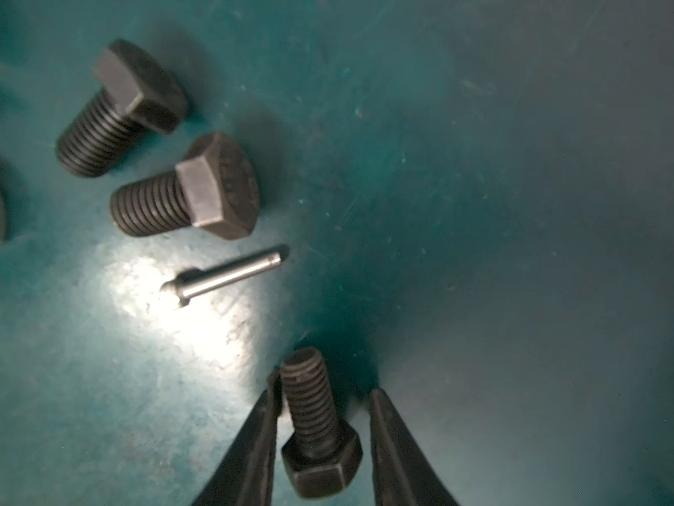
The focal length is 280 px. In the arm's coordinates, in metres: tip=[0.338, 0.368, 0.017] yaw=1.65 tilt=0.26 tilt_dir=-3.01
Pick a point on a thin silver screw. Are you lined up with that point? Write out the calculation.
Thin silver screw: at (224, 273)
Where the gripper would land: (316, 407)
Gap right in the picture ≈ -0.027 m
Gap up in the picture ≈ 0.044 m
Picture right, in the arm's axes = (cos(yaw), sin(yaw)) = (cos(1.65), sin(1.65)) = (-0.079, 0.997)
Picture up, in the arm's axes = (-sin(yaw), cos(yaw)) = (-0.997, -0.079)
Move = gap right × picture right + gap up × picture up = -0.027 × (-0.079, 0.997) + 0.044 × (-0.997, -0.079) = (-0.042, -0.030) m
Target = tip + move = (0.338, 0.368) + (-0.042, -0.030) = (0.296, 0.338) m
Length of the move = √((-0.042)² + (-0.030)²) = 0.052 m
Lined up (within 0.02 m)? 0.052 ≥ 0.02, so no
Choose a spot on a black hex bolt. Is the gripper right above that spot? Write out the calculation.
Black hex bolt: at (316, 433)
Where the gripper would land: (316, 407)
Gap right in the picture ≈ 0.000 m
Gap up in the picture ≈ 0.006 m (measured parallel to the ground, though from here the point appears below the landing spot)
Picture right, in the arm's axes = (cos(yaw), sin(yaw)) = (cos(1.65), sin(1.65)) = (-0.079, 0.997)
Picture up, in the arm's axes = (-sin(yaw), cos(yaw)) = (-0.997, -0.079)
Move = gap right × picture right + gap up × picture up = 0.000 × (-0.079, 0.997) + 0.006 × (-0.997, -0.079) = (-0.006, 0.000) m
Target = tip + move = (0.338, 0.368) + (-0.006, 0.000) = (0.332, 0.368) m
Length of the move = √((-0.006)² + 0.000²) = 0.006 m
Lined up (within 0.02 m)? 0.006 < 0.02, so yes
